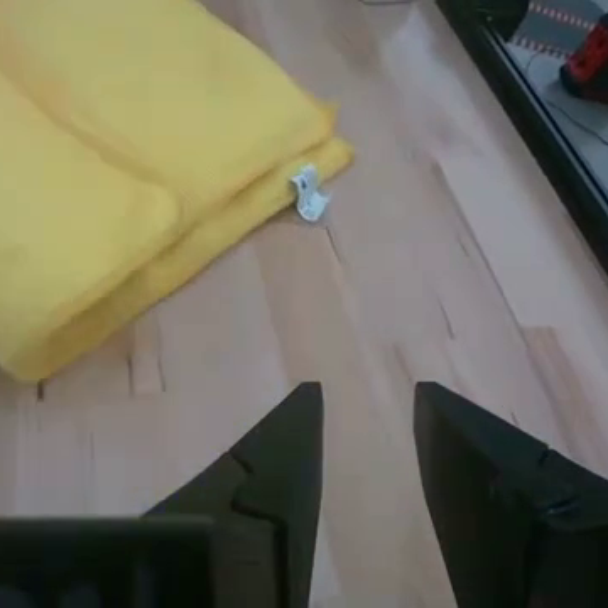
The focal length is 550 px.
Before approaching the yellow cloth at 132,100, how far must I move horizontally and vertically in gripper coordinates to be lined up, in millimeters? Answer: Move the gripper 94 millimeters left and 56 millimeters up.
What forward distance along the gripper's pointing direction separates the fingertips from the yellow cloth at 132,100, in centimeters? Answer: The yellow cloth at 132,100 is 16.6 centimeters ahead.
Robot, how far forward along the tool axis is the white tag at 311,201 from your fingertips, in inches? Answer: Around 6.2 inches forward.
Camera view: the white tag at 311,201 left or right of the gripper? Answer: Should be left.
